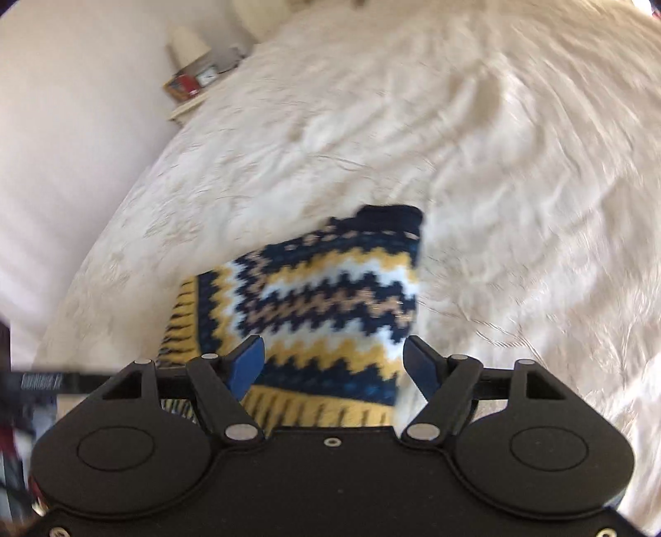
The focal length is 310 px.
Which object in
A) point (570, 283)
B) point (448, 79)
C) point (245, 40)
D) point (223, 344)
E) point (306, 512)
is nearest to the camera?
point (306, 512)

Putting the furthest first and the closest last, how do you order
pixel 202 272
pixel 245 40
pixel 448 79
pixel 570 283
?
pixel 245 40, pixel 448 79, pixel 202 272, pixel 570 283

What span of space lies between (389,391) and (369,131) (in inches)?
12.59

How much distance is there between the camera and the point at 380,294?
0.187m

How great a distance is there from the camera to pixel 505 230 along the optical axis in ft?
0.713

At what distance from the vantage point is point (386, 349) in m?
0.167

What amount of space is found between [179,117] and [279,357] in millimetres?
1692

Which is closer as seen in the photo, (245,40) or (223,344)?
(223,344)

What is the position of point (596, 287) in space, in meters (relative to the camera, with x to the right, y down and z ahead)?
(0.188, 0.012, 0.162)

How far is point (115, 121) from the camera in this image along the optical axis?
1089 millimetres

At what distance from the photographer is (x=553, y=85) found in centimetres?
29.2

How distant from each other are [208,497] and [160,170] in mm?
708

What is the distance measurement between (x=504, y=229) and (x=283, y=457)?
0.232 metres

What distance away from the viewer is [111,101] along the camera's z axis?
103.9 cm

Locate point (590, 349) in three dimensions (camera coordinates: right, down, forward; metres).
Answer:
(0.165, 0.050, 0.142)

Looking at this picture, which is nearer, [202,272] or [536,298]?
[536,298]

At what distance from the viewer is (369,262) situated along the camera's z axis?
201 millimetres

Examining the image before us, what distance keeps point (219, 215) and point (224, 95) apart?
1.839 feet

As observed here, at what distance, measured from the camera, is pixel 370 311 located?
18.1 centimetres

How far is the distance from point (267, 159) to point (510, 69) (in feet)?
1.329

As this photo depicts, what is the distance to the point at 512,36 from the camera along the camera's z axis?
0.425 m

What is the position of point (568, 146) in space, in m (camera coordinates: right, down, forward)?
(0.241, -0.129, 0.230)

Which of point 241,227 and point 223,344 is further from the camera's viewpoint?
point 241,227
